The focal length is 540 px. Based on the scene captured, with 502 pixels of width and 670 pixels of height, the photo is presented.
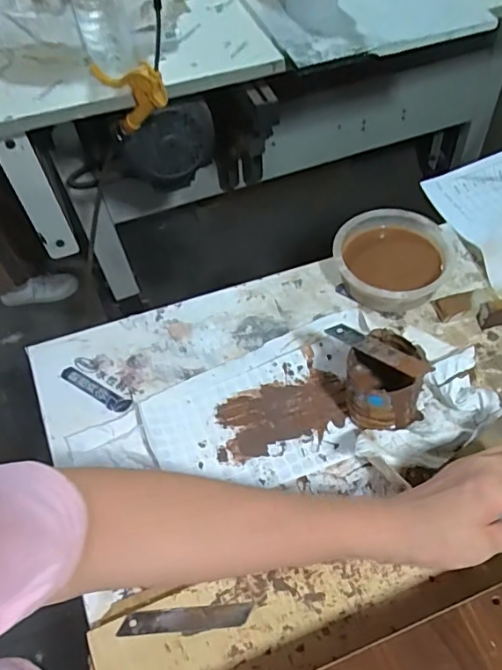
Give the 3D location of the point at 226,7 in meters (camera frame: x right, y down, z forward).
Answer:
(-0.029, -0.513, 0.981)

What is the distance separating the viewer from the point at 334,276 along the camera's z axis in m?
0.652

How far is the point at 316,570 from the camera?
406 millimetres

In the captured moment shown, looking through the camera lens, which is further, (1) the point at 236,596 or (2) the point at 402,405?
(2) the point at 402,405

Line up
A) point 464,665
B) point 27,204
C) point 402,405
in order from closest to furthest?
1. point 464,665
2. point 402,405
3. point 27,204

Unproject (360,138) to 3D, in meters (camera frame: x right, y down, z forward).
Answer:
(0.320, -0.538, 1.613)

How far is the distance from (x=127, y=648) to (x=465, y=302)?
0.466 m

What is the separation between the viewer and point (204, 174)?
1436 mm

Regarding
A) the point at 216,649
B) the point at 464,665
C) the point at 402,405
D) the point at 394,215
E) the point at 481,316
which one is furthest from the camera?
the point at 394,215

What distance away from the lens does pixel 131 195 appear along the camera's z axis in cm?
139.1

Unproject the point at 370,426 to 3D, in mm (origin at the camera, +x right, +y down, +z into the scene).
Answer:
(112, 86, 481)

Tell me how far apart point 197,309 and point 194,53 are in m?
0.518

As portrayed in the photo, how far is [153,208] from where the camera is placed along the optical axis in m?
1.443

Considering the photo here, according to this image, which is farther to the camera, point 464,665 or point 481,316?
point 481,316

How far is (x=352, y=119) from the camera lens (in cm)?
153.7

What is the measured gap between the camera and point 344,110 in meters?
1.498

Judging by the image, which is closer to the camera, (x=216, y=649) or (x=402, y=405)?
(x=216, y=649)

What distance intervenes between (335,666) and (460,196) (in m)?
0.616

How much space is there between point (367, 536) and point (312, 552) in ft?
0.128

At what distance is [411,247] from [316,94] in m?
0.937

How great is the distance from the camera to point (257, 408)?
1.713ft

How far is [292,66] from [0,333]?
50.87 inches

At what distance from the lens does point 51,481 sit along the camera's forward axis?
0.307 meters
